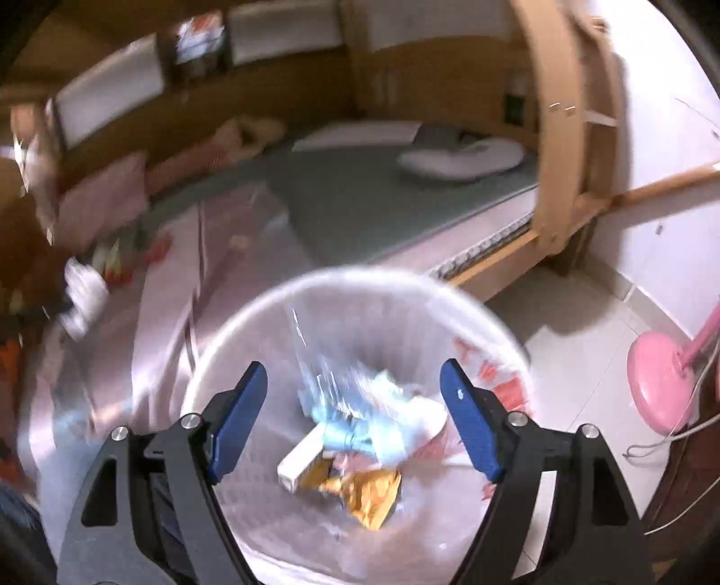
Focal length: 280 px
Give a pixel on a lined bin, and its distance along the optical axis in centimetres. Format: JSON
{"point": [473, 315], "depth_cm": 22}
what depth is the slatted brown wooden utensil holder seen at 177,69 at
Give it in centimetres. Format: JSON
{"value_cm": null}
